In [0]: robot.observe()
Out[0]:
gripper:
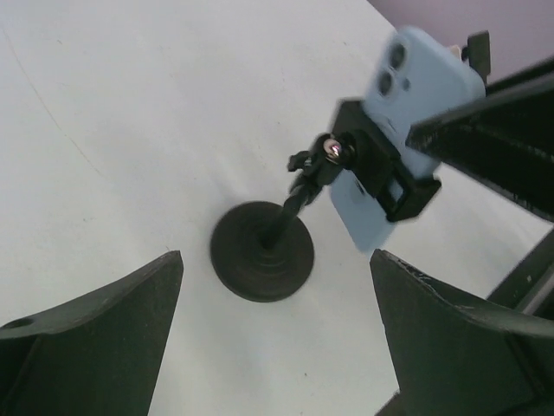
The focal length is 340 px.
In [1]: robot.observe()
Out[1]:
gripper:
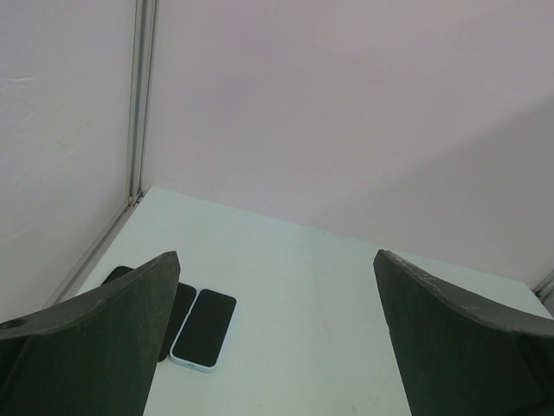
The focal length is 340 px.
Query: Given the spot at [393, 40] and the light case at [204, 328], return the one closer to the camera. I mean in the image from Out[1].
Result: light case at [204, 328]
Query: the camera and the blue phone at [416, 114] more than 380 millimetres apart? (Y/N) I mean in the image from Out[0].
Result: N
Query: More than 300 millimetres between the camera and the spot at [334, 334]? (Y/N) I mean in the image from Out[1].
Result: Y
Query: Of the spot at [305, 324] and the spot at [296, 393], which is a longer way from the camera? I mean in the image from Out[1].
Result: spot at [305, 324]
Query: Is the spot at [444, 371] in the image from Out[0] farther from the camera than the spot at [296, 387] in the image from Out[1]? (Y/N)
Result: N
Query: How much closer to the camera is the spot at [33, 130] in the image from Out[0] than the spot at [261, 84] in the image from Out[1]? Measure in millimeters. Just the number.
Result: 344
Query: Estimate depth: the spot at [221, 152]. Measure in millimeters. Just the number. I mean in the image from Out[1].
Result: 788
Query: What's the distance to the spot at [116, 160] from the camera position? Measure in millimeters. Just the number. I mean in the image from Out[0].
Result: 371
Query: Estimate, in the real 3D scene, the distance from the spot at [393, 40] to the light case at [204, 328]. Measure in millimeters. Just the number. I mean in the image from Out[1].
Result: 633
